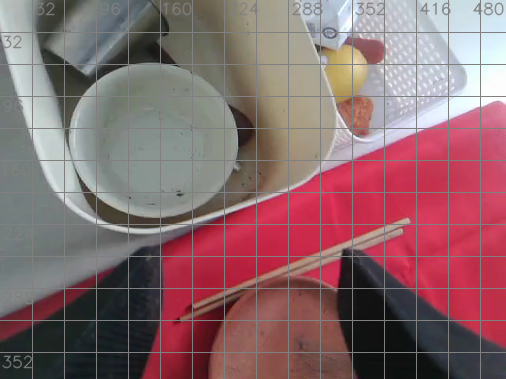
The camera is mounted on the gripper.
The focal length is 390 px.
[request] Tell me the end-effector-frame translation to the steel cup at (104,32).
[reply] Left by 118 mm, up by 66 mm, forward by 227 mm
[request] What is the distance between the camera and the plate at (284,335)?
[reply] 351 mm
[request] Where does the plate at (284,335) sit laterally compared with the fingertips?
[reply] Right by 28 mm
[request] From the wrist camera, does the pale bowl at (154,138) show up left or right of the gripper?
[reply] Left
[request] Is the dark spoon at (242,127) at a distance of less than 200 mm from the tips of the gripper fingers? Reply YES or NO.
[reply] NO
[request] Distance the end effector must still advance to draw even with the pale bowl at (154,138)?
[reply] 242 mm
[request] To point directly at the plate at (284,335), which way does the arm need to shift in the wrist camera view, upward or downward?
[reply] Down
